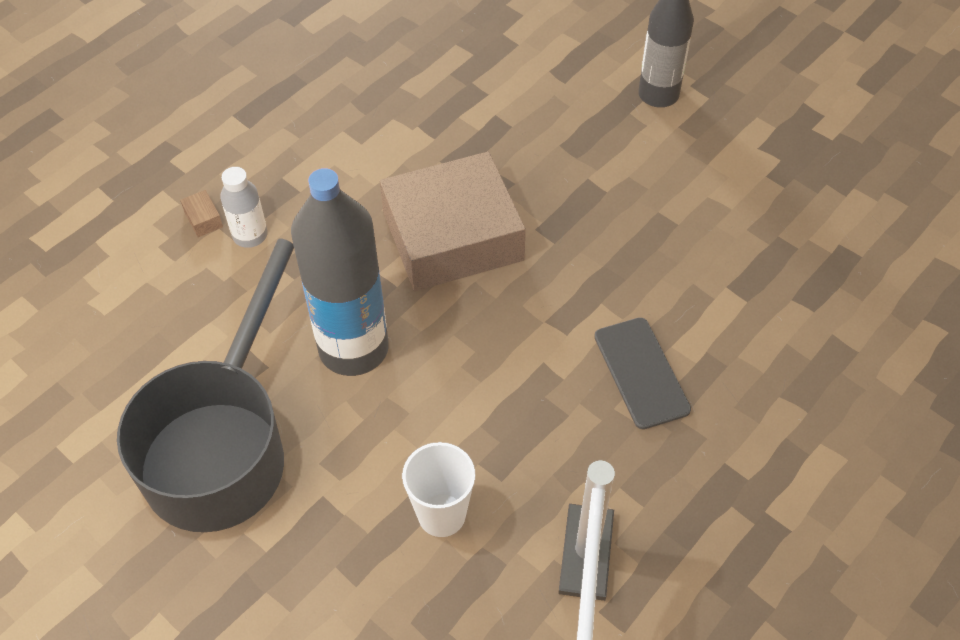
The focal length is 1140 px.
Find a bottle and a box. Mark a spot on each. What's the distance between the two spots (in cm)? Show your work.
Bottle: pixel (340, 277), depth ≈ 122.1 cm
Box: pixel (452, 220), depth ≈ 143.7 cm
Difference in the image plane ≈ 14.0 cm
Depth difference = 143.7 - 122.1 = 21.6 cm
Distance = sqrt(difference in the image plane^2 + depth difference^2) = sqrt(14.0^2 + 21.6^2) = 25.7 cm
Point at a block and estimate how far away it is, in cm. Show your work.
Pixel: (201, 213)
Opposite edges: (193, 195), (211, 231)
Size in the image = sqrt((211 - 193)^2 + (231 - 195)^2) = 40 px
Actual size ≈ 5.5 cm
Distance from the camera = focal length * actual size / size in the image = 1140 * 5.5 / 40 = 156.8 cm
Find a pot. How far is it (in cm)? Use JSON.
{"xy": [208, 430], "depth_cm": 134.2}
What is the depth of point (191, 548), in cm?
126.3
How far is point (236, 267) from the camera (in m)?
1.481
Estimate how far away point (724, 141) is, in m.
1.600
